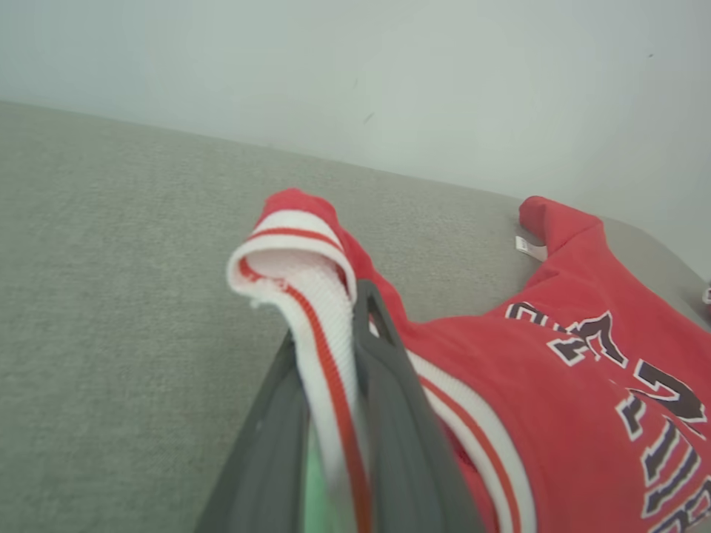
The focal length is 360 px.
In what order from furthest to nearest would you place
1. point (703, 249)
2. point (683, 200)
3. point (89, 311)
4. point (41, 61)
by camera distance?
point (703, 249), point (683, 200), point (41, 61), point (89, 311)

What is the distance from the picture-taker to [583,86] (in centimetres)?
53.7

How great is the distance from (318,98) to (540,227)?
303 mm

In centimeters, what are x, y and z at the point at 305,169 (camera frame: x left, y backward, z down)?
(4.5, -32.2, -8.7)

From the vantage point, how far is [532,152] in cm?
59.3

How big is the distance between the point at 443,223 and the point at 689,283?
0.369 meters

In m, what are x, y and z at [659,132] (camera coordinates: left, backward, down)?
(-0.516, -0.626, -0.229)

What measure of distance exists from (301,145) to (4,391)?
436 millimetres

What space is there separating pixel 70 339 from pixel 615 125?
0.749m

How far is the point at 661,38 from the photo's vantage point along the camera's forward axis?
1.688ft

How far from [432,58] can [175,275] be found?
16.92 inches

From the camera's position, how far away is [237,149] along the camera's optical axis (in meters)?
0.310

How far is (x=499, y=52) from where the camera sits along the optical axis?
47.5cm

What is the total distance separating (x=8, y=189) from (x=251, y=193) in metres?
0.137

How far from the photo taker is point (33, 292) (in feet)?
0.476

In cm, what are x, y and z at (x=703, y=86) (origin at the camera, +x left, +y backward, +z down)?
(-55.8, -58.5, -28.9)

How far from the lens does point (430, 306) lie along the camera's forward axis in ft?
0.758

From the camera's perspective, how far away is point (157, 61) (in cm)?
38.4

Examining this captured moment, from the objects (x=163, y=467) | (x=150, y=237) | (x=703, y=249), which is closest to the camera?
(x=163, y=467)

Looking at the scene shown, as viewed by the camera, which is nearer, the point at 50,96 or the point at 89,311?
the point at 89,311

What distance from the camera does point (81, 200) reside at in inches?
7.61

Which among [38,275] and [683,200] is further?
[683,200]

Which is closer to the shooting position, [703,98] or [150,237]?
[150,237]
